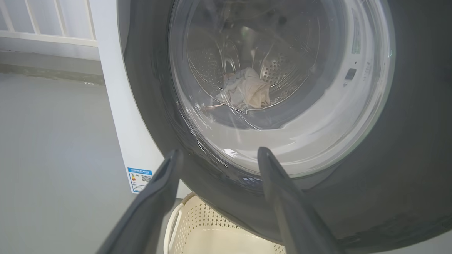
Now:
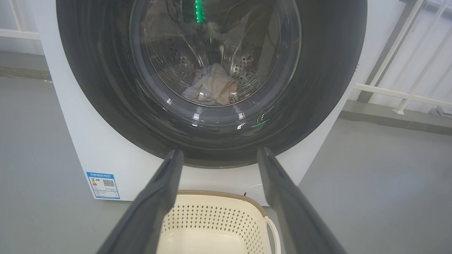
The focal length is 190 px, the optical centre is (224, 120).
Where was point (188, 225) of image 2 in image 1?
[217, 223]
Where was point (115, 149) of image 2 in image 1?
[155, 147]
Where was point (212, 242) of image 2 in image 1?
[241, 242]
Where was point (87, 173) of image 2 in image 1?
[128, 168]
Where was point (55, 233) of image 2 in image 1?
[97, 222]
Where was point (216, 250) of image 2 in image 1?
[245, 250]
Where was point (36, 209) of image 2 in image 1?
[80, 200]
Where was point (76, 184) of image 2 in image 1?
[114, 179]
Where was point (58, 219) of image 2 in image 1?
[99, 210]
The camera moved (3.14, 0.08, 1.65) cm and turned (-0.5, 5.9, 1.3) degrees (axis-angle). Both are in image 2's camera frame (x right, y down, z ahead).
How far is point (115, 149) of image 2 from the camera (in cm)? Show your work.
Same point in image 1: (155, 147)
Lens distortion: small
With the camera's turn undone = (155, 147) rotated by (0.5, -5.9, -1.3) degrees = (133, 148)
Disparity in x = 133 − 115 = 18 px
Pixels from centre = 133 − 224 = -91 px
Depth = (focal length × move right − pixels from centre × move ahead) / disparity = (190 × 3.14 − (-91) × 1.65) / 18 = (596.6 − (-150.15)) / 18 = 746.75 / 18 = 41.5 cm
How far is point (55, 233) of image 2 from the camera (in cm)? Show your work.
Same point in image 1: (97, 222)
Lens distortion: too large to triangulate
Depth by eye ≈ 42.6 cm
